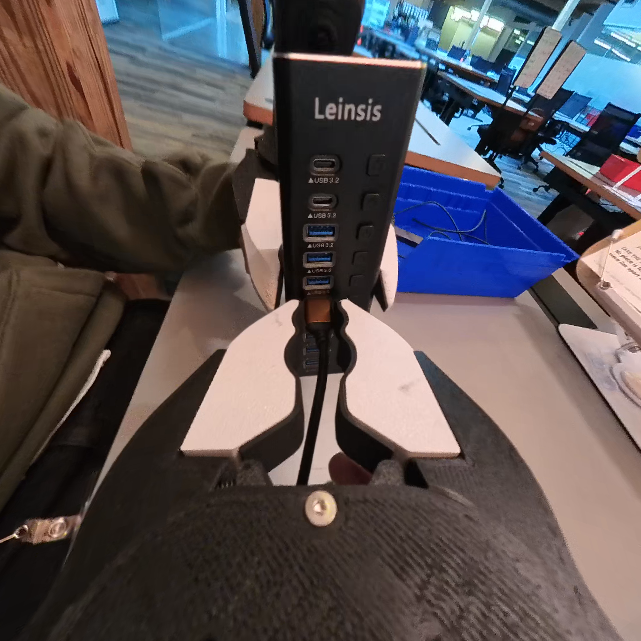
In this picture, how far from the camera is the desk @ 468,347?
36.7 cm

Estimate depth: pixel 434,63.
361.2 cm

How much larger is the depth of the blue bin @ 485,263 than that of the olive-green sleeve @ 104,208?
12.4 cm

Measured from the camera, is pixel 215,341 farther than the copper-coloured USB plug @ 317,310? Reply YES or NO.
YES

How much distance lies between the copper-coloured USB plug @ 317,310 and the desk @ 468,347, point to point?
31.0 cm

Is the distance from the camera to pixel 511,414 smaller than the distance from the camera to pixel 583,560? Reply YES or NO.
NO

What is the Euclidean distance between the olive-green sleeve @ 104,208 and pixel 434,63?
504.8 cm

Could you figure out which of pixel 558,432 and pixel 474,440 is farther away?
Pixel 558,432

